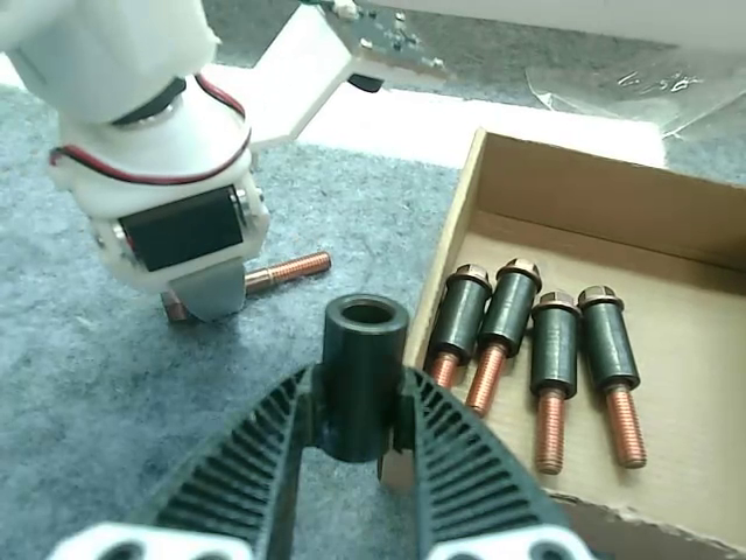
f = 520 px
Compute the depth of the black sleeve at pixel (364, 338) in camera coordinates.
A. 4.5 in
B. 2.1 in
A. 4.5 in
Say the depth of the cardboard box at pixel (582, 193).
A. 15.7 in
B. 9.9 in
C. 6.3 in
B. 9.9 in
Guess the length of the black sleeve at pixel (364, 338).
A. 1.6 in
B. 2.4 in
A. 1.6 in
How much is the distance from the black sleeve at pixel (364, 338) to the cardboard box at pixel (582, 193)?
A. 7.0 in
B. 4.4 in
A. 7.0 in
Determine whether the black sleeve at pixel (364, 338) is wider than 1.5 in.
A. Yes
B. No
B. No
